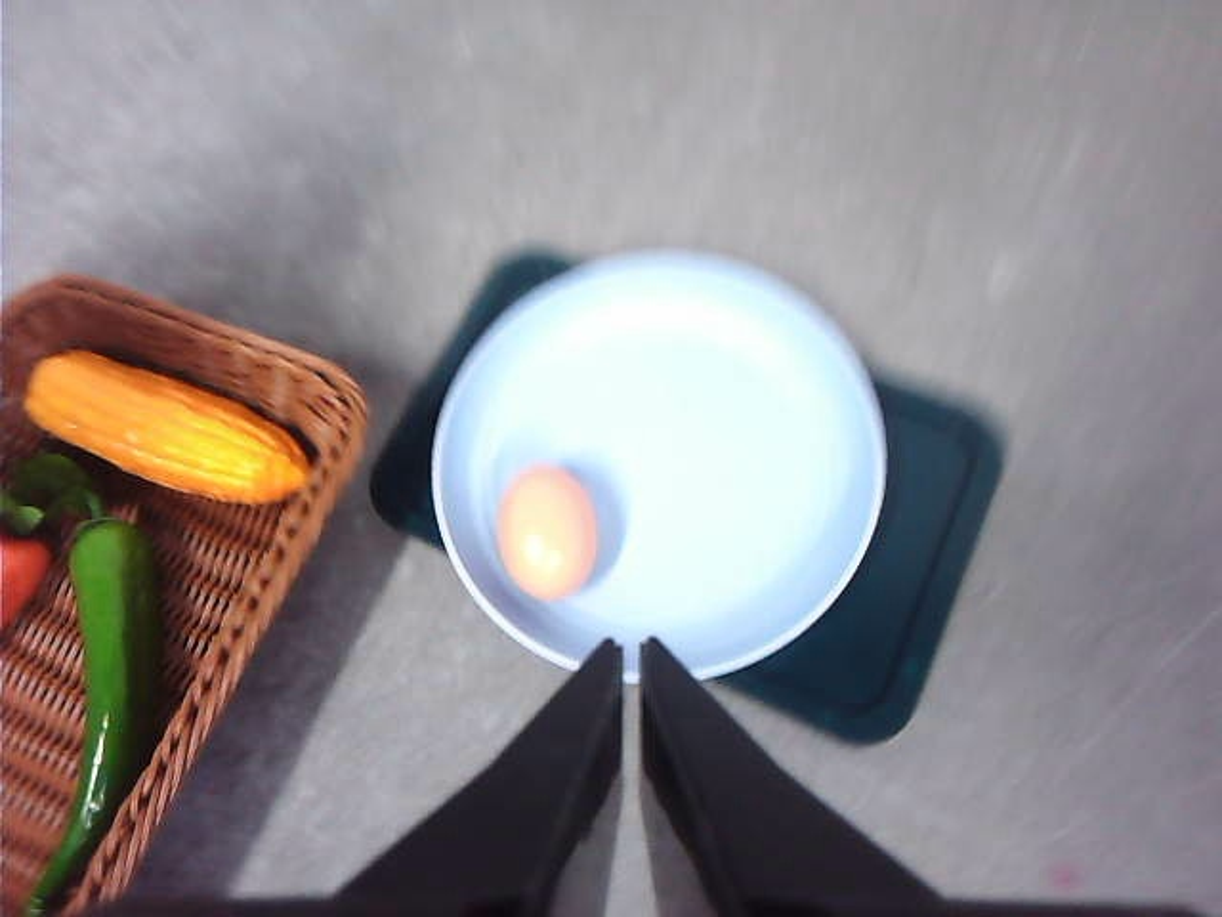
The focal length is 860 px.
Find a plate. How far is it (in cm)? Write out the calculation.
Pixel: (701, 396)
Edge pixels: (432, 467), (884, 467)
Apparent span = 884 - 432 = 452 px
Actual span ≈ 19.8 cm
Depth = focal length × actual span / apparent span = 860 × 19.8 / 452 = 37.7 cm
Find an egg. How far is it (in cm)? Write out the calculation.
Pixel: (545, 520)
Edge pixels: (547, 465), (547, 598)
Apparent span = 598 - 465 = 133 px
Actual span ≈ 5.7 cm
Depth = focal length × actual span / apparent span = 860 × 5.7 / 133 = 36.9 cm
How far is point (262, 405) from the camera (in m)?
0.405
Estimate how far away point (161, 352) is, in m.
0.408
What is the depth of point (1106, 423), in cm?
40.2
